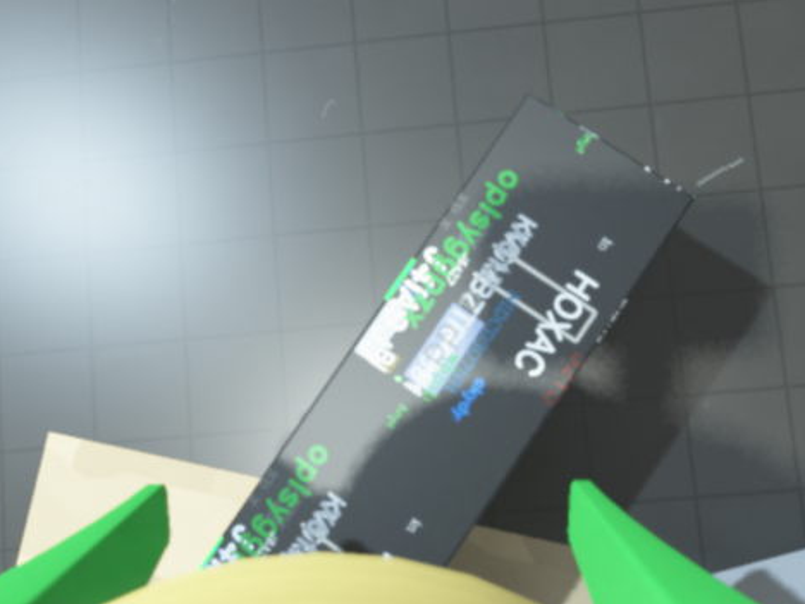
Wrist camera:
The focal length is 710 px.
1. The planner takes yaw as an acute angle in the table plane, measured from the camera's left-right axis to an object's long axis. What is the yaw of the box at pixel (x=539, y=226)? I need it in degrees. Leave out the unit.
55
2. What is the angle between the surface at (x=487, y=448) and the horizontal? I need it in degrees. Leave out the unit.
0
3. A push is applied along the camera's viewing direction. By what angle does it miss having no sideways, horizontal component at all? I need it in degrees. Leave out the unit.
9
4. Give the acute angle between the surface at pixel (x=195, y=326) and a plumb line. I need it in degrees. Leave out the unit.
90
